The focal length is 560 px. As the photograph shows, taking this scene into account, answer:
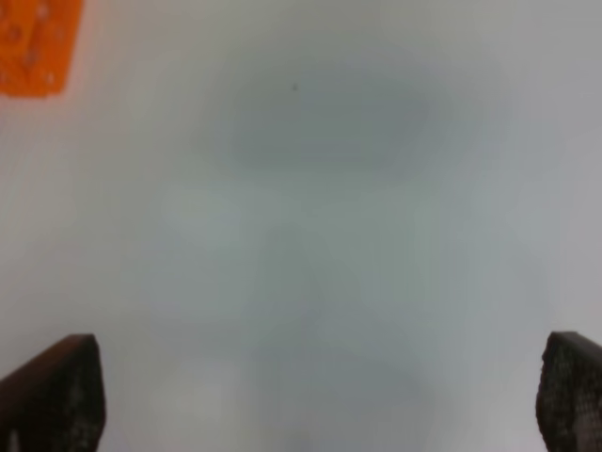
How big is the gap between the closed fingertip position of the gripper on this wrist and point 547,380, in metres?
0.046

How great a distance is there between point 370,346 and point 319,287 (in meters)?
0.044

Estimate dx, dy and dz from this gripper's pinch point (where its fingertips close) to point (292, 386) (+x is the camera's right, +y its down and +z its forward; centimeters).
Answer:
(-0.9, 5.7, 19.8)

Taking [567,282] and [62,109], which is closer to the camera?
[567,282]

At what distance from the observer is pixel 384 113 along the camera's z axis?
14.39 inches

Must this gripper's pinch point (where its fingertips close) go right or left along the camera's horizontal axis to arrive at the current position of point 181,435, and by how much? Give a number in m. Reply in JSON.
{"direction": "left", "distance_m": 0.069}

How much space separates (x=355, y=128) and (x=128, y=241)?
0.160m

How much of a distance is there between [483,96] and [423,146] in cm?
5.1

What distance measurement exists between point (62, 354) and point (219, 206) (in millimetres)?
253

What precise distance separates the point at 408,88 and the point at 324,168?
7.7 centimetres

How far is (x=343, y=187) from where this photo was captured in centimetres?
35.3

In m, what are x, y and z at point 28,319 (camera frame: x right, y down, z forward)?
(-0.161, 0.053, 0.341)

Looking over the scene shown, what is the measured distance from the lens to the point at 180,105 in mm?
378

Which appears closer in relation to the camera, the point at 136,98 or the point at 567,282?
the point at 567,282

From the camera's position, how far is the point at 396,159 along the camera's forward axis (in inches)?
14.00

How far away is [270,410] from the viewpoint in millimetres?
315

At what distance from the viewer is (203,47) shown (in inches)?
15.33

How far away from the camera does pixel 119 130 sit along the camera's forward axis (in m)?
0.376

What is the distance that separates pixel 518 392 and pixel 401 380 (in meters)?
0.062

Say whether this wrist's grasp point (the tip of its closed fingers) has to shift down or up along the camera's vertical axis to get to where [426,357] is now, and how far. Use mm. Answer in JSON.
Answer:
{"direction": "down", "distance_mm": 40}

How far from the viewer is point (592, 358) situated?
0.102m

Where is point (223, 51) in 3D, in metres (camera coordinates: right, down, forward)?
(-0.051, -0.121, 0.387)

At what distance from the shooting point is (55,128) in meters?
0.380

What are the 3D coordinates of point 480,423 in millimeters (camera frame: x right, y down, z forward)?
(96, 103, 304)
